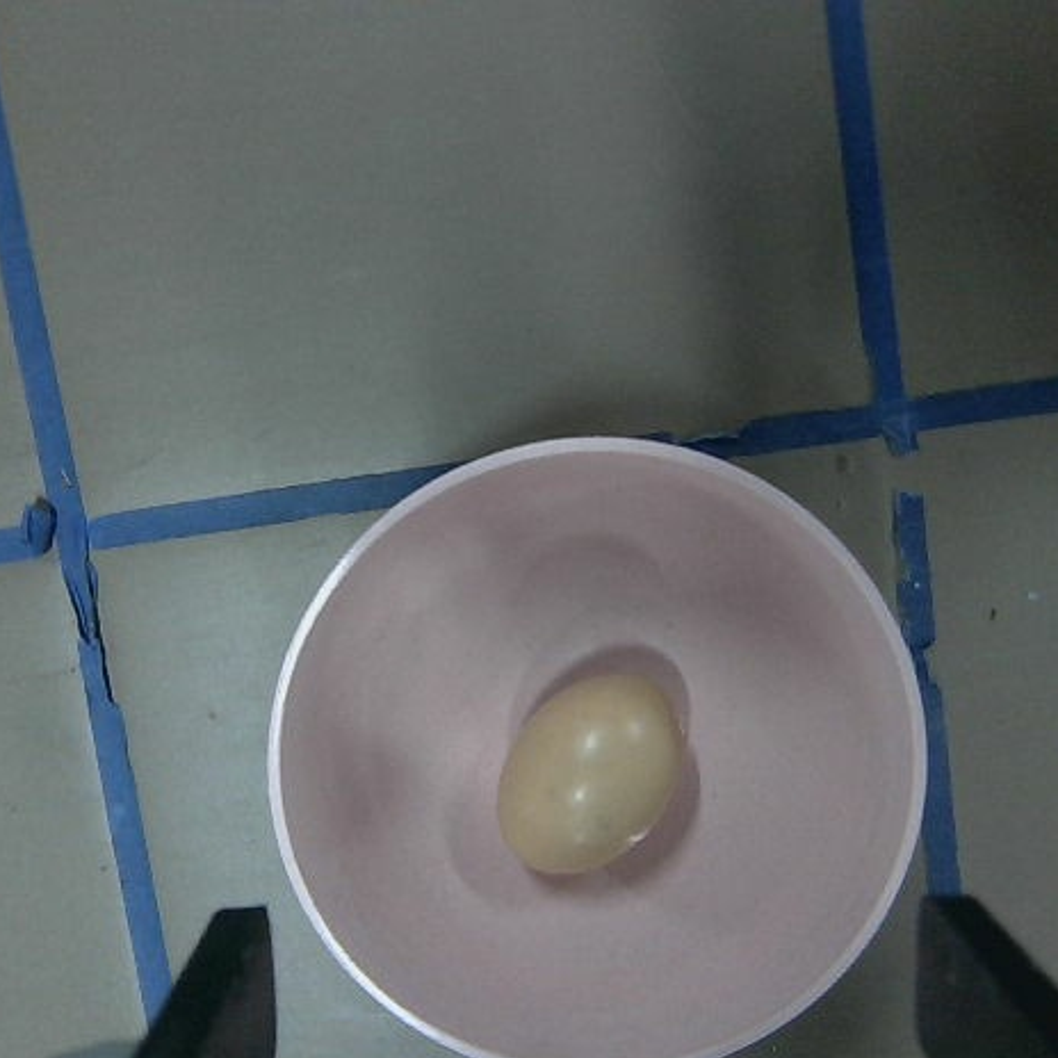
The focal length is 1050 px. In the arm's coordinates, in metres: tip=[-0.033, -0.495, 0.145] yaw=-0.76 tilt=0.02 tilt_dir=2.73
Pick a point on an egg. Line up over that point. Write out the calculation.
Egg: at (593, 764)
Where the gripper would land: (562, 724)
Offset right in the picture ≈ 0.008 m
Offset up in the picture ≈ -0.009 m
Picture right, in the arm's axes = (cos(yaw), sin(yaw)) = (cos(-0.76), sin(-0.76)) = (0.725, -0.689)
Picture up, in the arm's axes = (-sin(yaw), cos(yaw)) = (0.689, 0.725)
Move = offset right × picture right + offset up × picture up = 0.008 × (0.725, -0.689) + (-0.009) × (0.689, 0.725) = (0.000, -0.012) m
Goal = tip + move = (-0.033, -0.495) + (0.000, -0.012) = (-0.033, -0.507) m
Distance to move = √(0.000² + (-0.012)²) = 0.012 m
Already lined up (within 0.02 m)? 0.012 < 0.02, so yes
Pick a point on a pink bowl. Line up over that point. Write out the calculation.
Pink bowl: at (552, 564)
Where the gripper would land: (562, 724)
Offset right in the picture ≈ -0.001 m
Offset up in the picture ≈ 0.039 m
Picture right, in the arm's axes = (cos(yaw), sin(yaw)) = (cos(-0.76), sin(-0.76)) = (0.725, -0.689)
Picture up, in the arm's axes = (-sin(yaw), cos(yaw)) = (0.689, 0.725)
Move = offset right × picture right + offset up × picture up = -0.001 × (0.725, -0.689) + 0.039 × (0.689, 0.725) = (0.026, 0.029) m
Goal = tip + move = (-0.033, -0.495) + (0.026, 0.029) = (-0.007, -0.466) m
Distance to move = √(0.026² + 0.029²) = 0.039 m
Already lined up (within 0.02 m)? 0.039 ≥ 0.02, so no
